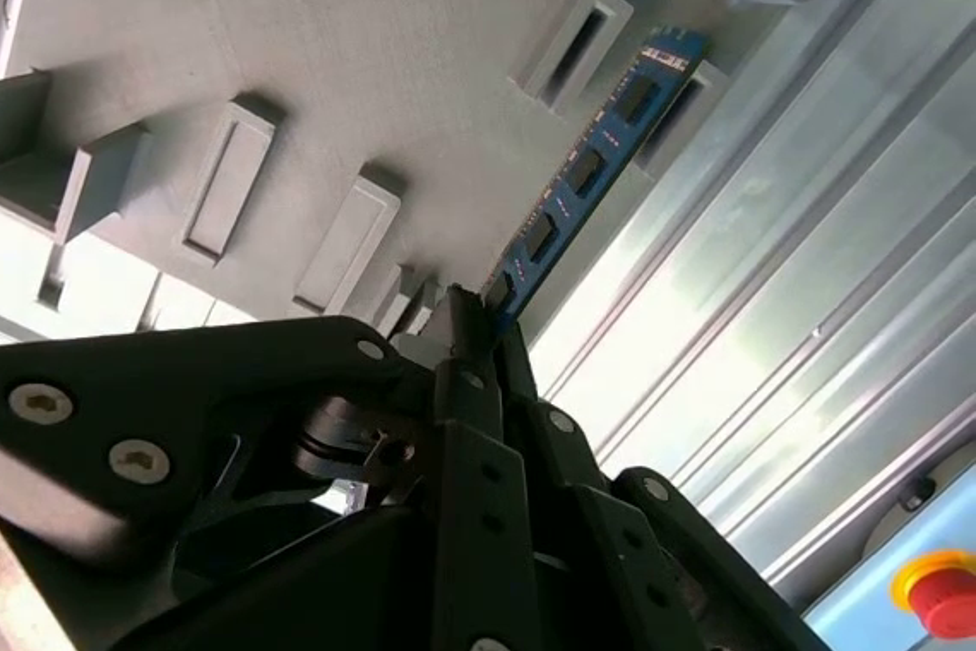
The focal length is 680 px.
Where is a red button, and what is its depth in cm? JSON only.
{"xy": [944, 597], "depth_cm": 27.0}
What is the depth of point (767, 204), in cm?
24.4
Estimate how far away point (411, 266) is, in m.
0.255
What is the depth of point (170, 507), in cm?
7.2
